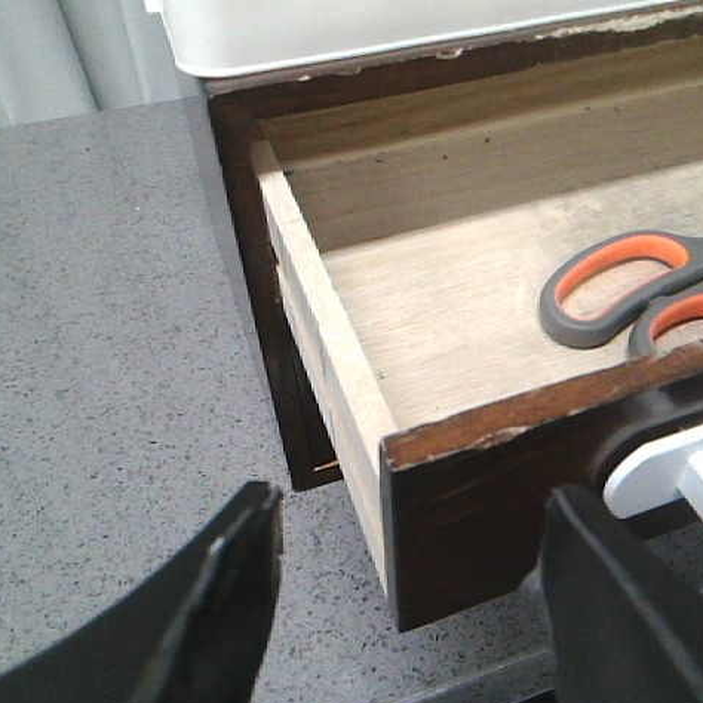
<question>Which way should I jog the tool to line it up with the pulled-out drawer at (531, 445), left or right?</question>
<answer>Right</answer>
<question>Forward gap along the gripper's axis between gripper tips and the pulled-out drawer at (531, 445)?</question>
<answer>4.3 cm</answer>
